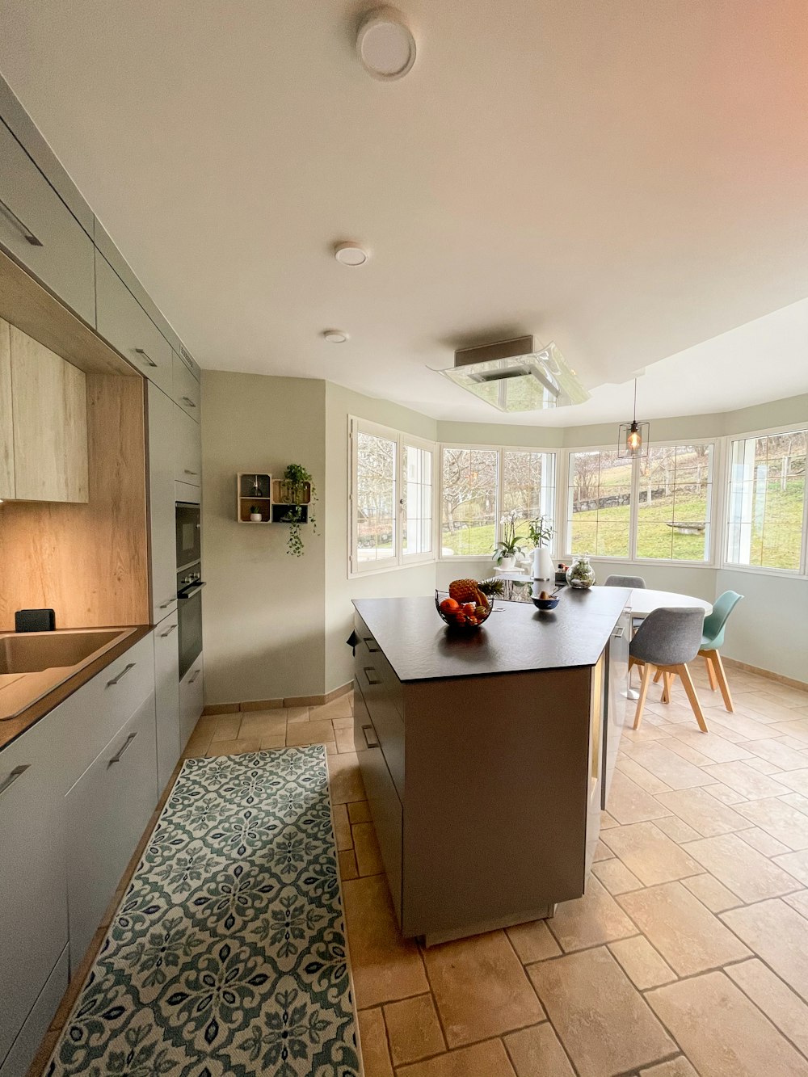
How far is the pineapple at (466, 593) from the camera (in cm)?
204.1
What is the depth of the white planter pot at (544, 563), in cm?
471.9
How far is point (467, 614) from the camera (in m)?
1.917
